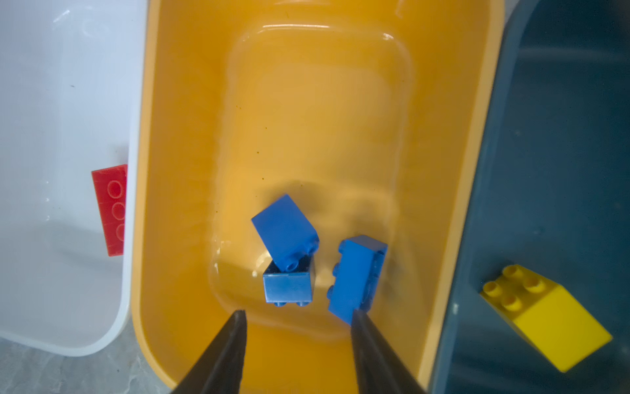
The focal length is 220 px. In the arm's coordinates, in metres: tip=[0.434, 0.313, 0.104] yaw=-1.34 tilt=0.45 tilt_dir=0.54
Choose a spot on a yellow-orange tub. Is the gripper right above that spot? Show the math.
Yellow-orange tub: pixel (325, 101)
Going straight down, the gripper lands at: (308, 276)
Offset right in the image ≈ 0.011 m
Offset up in the image ≈ 0.113 m
Image right, in the arm's axes = (cos(yaw), sin(yaw)) = (cos(-1.34), sin(-1.34)) = (0.229, -0.973)
Image up, in the arm's axes = (-sin(yaw), cos(yaw)) = (0.973, 0.229)
Move = offset right * image right + offset up * image up = 0.011 * (0.229, -0.973) + 0.113 * (0.973, 0.229) = (0.112, 0.015) m
Target = tip + move = (0.434, 0.313) + (0.112, 0.015) = (0.546, 0.328) m
Distance to move = sqrt(0.112^2 + 0.015^2) = 0.113 m
Lined up (within 0.02 m)? 0.113 >= 0.02, so no
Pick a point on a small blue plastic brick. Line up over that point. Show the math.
Small blue plastic brick: pixel (287, 233)
Going straight down, the gripper lands at: (308, 276)
Offset right in the image ≈ -0.013 m
Offset up in the image ≈ 0.026 m
Image right, in the arm's axes = (cos(yaw), sin(yaw)) = (cos(-1.34), sin(-1.34)) = (0.229, -0.973)
Image up, in the arm's axes = (-sin(yaw), cos(yaw)) = (0.973, 0.229)
Move = offset right * image right + offset up * image up = -0.013 * (0.229, -0.973) + 0.026 * (0.973, 0.229) = (0.022, 0.019) m
Target = tip + move = (0.434, 0.313) + (0.022, 0.019) = (0.456, 0.332) m
Distance to move = sqrt(0.022^2 + 0.019^2) = 0.029 m
Lined up to begin with (within 0.02 m)? 0.029 >= 0.02, so no
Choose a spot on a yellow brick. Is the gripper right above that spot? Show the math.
Yellow brick: pixel (535, 304)
Going straight down, the gripper lands at: (308, 276)
Offset right in the image ≈ 0.132 m
Offset up in the image ≈ -0.010 m
Image right, in the arm's axes = (cos(yaw), sin(yaw)) = (cos(-1.34), sin(-1.34)) = (0.229, -0.973)
Image up, in the arm's axes = (-sin(yaw), cos(yaw)) = (0.973, 0.229)
Move = offset right * image right + offset up * image up = 0.132 * (0.229, -0.973) + (-0.010) * (0.973, 0.229) = (0.020, -0.131) m
Target = tip + move = (0.434, 0.313) + (0.020, -0.131) = (0.454, 0.182) m
Distance to move = sqrt(0.020^2 + (-0.131)^2) = 0.133 m
Lined up (within 0.02 m)? 0.133 >= 0.02, so no
